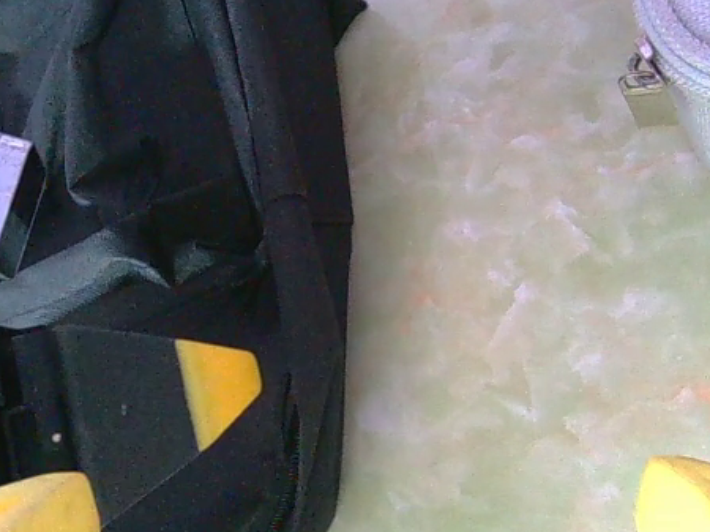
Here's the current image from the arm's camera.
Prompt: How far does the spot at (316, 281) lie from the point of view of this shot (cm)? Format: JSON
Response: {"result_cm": 24.0}

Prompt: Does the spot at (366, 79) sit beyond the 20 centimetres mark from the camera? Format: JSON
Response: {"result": true}

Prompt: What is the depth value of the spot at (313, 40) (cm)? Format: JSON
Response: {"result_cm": 29.6}

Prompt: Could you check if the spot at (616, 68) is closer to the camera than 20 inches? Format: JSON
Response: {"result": true}

